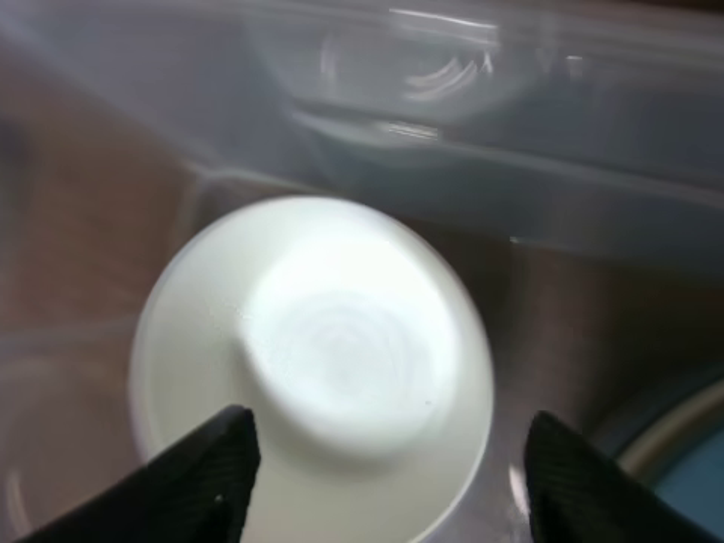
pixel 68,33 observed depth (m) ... 0.255
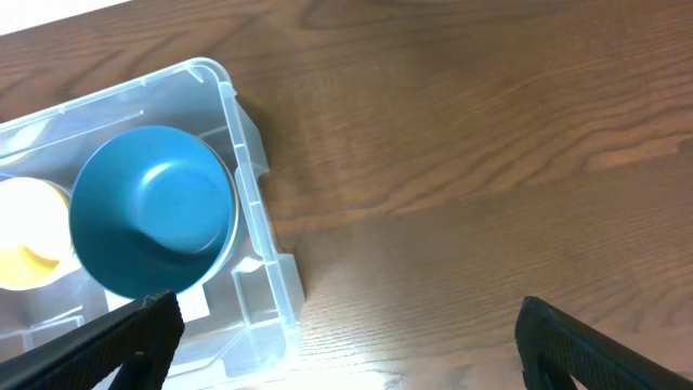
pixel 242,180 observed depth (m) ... 0.300
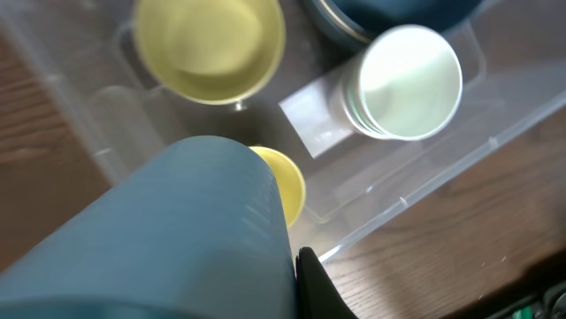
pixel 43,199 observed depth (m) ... 0.295
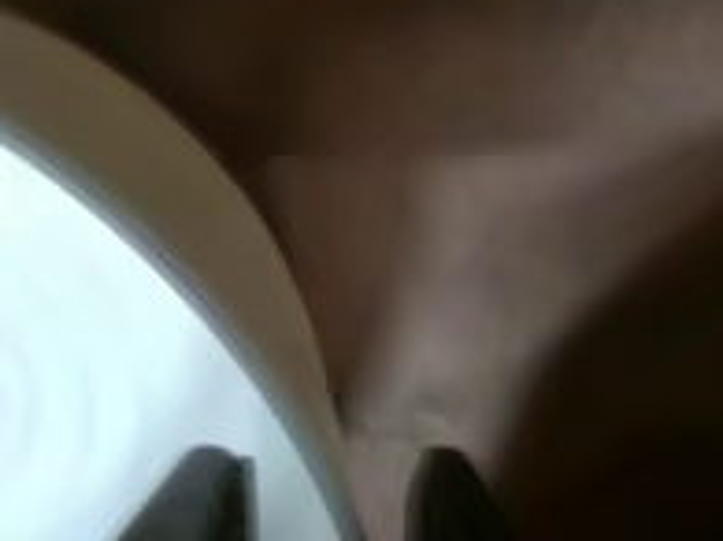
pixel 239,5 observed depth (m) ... 0.121
